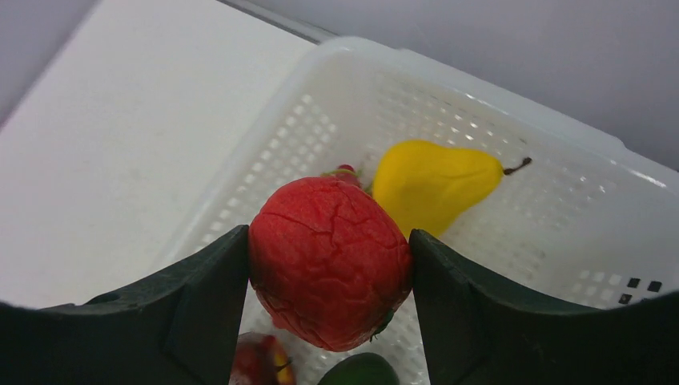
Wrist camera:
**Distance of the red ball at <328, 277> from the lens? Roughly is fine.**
Approximately 12 cm.

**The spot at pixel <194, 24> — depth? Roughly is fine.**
I'd say 44 cm.

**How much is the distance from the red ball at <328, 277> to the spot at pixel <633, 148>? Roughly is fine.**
roughly 32 cm

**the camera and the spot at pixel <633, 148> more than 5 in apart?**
yes

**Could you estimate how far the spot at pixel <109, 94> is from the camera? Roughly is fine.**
The depth is 44 cm.

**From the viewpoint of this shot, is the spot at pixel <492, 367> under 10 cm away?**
yes

